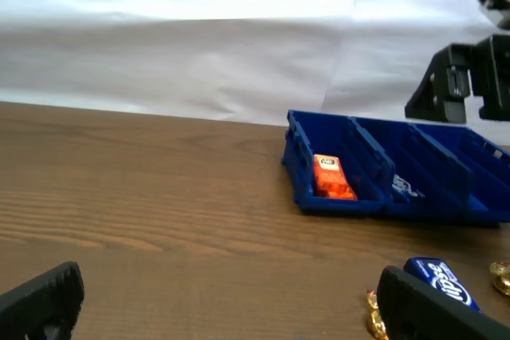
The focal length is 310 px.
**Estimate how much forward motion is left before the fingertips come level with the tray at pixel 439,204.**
28.2 centimetres

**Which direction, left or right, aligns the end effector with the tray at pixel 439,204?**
right

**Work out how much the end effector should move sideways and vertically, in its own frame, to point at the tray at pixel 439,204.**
right: 26.4 centimetres, then down: 14.3 centimetres

